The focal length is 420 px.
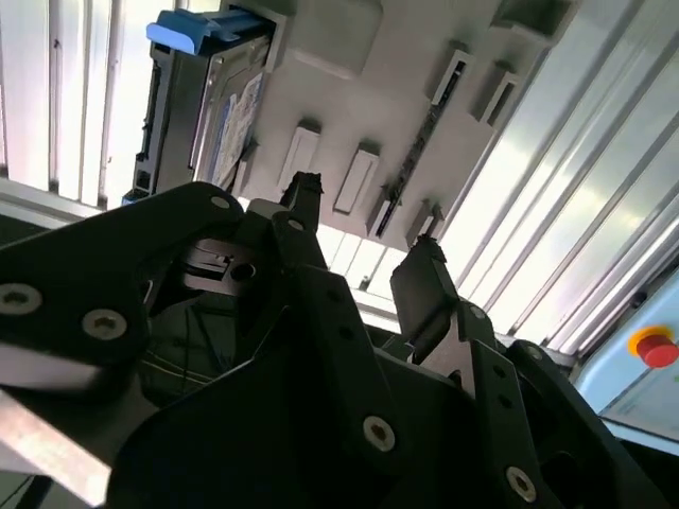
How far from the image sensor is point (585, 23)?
27.8cm

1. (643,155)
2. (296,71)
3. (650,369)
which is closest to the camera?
(296,71)

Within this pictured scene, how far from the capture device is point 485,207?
350 millimetres

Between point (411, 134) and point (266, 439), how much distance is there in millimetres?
281

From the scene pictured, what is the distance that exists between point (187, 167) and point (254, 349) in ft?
0.348

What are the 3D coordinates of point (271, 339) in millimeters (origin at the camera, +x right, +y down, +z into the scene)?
(-14, 19, 91)

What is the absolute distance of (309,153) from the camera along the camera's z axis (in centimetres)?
31.3

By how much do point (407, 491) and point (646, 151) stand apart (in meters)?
0.362

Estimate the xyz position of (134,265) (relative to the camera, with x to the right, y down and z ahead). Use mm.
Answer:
(-36, 2, 74)

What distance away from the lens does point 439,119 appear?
27.7cm

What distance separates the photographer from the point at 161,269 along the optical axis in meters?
0.085

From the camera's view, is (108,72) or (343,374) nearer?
(343,374)

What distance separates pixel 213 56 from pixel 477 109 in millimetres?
201

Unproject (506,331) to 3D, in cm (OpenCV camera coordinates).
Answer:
(16.9, 7.9, 41.8)

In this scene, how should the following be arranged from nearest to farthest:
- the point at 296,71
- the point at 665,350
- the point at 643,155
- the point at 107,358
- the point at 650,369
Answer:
the point at 107,358, the point at 296,71, the point at 643,155, the point at 665,350, the point at 650,369

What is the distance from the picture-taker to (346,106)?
0.988 feet

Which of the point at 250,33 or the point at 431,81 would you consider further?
the point at 431,81

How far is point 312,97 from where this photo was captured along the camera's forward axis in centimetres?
29.8

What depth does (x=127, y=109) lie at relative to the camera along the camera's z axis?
316 millimetres

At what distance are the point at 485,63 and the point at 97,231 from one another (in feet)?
0.929

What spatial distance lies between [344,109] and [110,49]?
0.170 m

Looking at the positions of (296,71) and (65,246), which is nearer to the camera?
(65,246)

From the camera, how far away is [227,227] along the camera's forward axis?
0.100m
